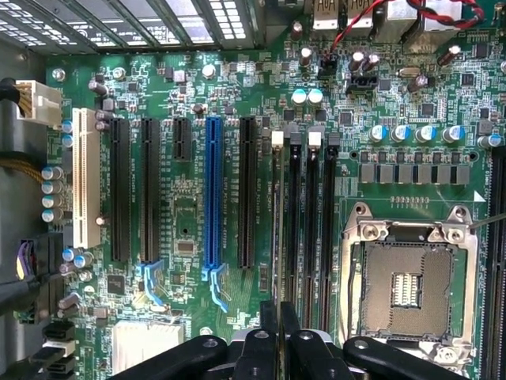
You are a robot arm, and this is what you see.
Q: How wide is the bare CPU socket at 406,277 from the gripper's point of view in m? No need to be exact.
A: 0.05 m
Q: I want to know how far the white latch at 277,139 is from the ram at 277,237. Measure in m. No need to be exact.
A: 0.06 m
